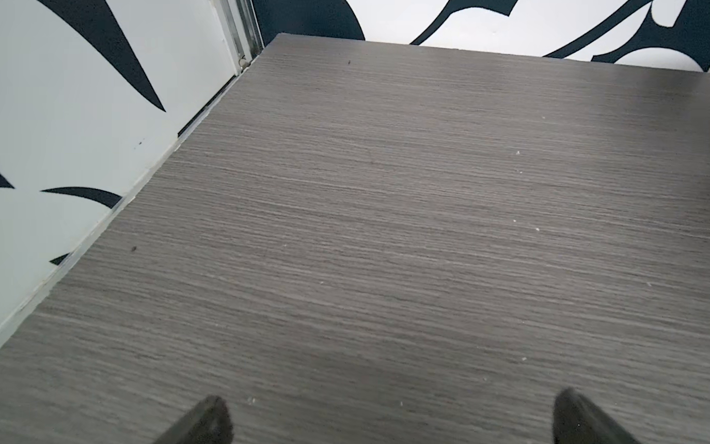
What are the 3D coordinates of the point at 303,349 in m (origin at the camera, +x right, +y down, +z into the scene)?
(-0.026, 0.062, 0.184)

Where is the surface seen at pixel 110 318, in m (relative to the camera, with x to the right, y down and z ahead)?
(-0.138, 0.051, 0.210)

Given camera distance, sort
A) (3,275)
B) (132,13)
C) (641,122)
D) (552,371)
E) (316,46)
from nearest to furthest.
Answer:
(552,371)
(3,275)
(641,122)
(132,13)
(316,46)

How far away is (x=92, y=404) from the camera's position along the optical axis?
178 millimetres

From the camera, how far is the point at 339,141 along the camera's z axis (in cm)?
29.9

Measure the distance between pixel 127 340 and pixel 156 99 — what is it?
0.246 meters

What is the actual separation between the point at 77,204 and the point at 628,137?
457 millimetres

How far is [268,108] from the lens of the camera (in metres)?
0.345

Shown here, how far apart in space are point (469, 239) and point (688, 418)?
130 mm

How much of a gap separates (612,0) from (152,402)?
1.579ft

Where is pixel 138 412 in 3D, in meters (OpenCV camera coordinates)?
(-0.102, 0.084, 0.174)

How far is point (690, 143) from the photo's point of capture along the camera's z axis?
26.2 centimetres

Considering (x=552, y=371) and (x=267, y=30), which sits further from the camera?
(x=267, y=30)

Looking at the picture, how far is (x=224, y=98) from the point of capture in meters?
0.366

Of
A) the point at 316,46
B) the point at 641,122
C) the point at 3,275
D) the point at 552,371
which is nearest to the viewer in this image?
the point at 552,371

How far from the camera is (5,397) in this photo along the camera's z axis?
0.186 meters

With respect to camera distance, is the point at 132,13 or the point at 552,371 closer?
the point at 552,371

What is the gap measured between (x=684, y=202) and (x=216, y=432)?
0.303m

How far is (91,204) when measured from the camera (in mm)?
309

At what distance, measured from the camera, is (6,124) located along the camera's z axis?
25.7cm

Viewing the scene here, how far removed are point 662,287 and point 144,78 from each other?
0.440 metres

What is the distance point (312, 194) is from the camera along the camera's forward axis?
25.9cm

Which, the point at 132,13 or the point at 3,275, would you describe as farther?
the point at 132,13
